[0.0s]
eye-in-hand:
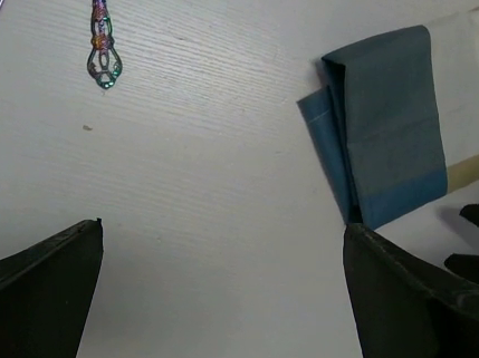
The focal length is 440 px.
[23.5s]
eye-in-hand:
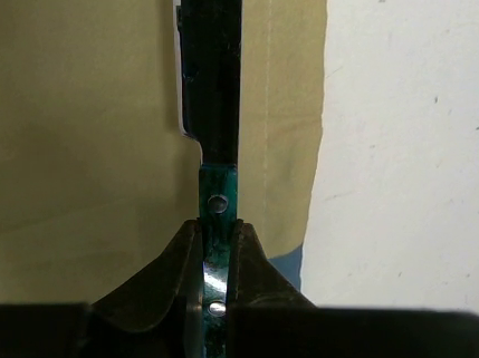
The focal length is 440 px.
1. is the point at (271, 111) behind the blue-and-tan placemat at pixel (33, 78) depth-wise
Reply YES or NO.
YES
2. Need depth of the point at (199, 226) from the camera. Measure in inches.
5.3 in
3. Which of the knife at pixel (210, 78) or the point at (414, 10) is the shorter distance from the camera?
the knife at pixel (210, 78)
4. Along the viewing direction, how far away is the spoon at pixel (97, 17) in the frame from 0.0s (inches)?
13.0 in
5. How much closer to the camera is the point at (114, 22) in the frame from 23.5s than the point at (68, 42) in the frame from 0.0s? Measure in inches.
8.3 in
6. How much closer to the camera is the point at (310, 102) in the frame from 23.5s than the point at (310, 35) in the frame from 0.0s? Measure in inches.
8.4 in
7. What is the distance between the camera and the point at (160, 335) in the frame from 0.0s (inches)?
14.5 in
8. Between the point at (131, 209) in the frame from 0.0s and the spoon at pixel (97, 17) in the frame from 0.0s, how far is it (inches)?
5.9 in
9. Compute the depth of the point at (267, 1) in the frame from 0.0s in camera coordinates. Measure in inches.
14.3 in
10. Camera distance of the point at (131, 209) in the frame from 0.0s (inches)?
13.8 in
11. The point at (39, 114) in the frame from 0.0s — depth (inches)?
12.8 in
